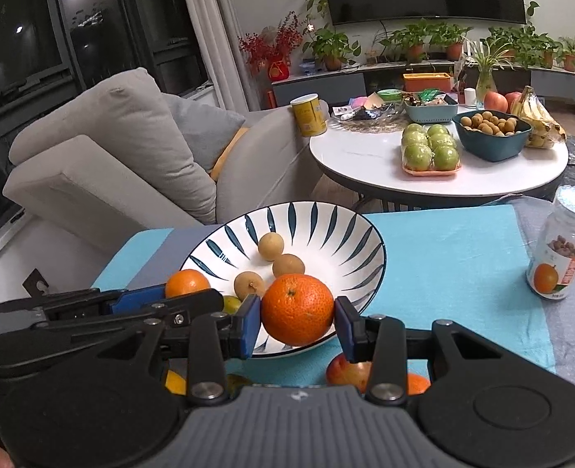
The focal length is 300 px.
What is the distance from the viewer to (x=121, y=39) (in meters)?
1.325

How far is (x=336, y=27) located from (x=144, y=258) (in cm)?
233.3

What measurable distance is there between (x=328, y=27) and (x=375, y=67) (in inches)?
20.13

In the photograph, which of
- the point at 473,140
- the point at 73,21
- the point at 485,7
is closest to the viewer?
the point at 473,140

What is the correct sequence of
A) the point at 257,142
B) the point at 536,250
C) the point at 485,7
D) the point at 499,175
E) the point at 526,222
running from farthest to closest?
1. the point at 485,7
2. the point at 257,142
3. the point at 499,175
4. the point at 526,222
5. the point at 536,250

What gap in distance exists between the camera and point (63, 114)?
46.2 centimetres

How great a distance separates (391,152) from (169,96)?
608 millimetres

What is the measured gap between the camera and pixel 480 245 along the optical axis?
0.836 ft

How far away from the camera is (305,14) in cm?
192.1

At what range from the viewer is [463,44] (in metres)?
1.666

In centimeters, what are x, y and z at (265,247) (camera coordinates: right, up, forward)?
(-2.1, -1.3, 29.3)

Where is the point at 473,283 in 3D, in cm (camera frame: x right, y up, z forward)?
(15.8, -4.3, 22.4)

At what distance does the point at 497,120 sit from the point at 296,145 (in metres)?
0.615

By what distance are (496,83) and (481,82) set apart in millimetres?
1422

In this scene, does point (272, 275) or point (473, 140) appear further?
point (473, 140)

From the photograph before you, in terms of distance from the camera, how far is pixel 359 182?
24.90 inches

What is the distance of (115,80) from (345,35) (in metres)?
1.993

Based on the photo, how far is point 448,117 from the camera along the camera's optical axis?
2.483 feet

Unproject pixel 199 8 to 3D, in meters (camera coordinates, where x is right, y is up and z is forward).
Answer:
(-0.645, 1.596, 1.675)

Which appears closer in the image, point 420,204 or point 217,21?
point 420,204

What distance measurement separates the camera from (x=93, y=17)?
107.5cm

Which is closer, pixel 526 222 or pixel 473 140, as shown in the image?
pixel 526 222

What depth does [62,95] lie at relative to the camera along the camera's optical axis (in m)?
0.952
